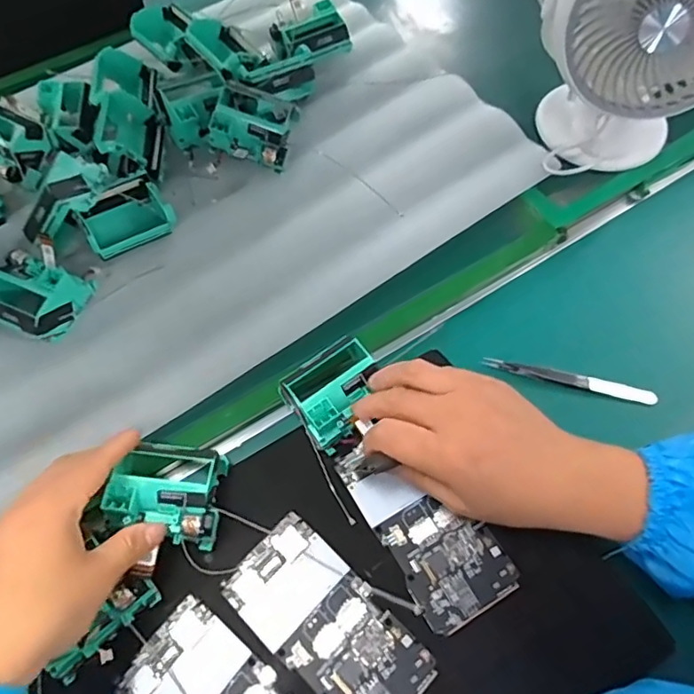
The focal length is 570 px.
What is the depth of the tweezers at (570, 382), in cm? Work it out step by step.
Opposite edges: (483, 359), (657, 401)
Actual size across the view ≈ 13.5 cm
Size in the image = √((657 − 483)² + (401 − 359)²) = 179 px
Distance = focal length × actual size ÷ size in the image = 570 × 13.5 ÷ 179 = 43.0 cm
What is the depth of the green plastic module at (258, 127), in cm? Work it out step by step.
Opposite edges: (208, 121), (287, 149)
Actual size across the view ≈ 7.4 cm
Size in the image = √((287 − 208)² + (149 − 121)²) = 84 px
Distance = focal length × actual size ÷ size in the image = 570 × 7.4 ÷ 84 = 50.2 cm
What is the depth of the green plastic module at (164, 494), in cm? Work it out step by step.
Opposite edges: (104, 485), (219, 517)
Actual size across the view ≈ 7.7 cm
Size in the image = √((219 − 104)² + (517 − 485)²) = 119 px
Distance = focal length × actual size ÷ size in the image = 570 × 7.7 ÷ 119 = 36.9 cm
